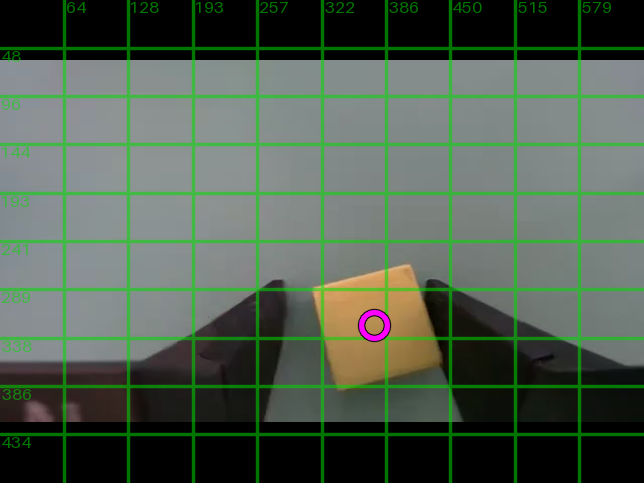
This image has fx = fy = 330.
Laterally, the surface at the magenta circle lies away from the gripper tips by 0.3 cm right.
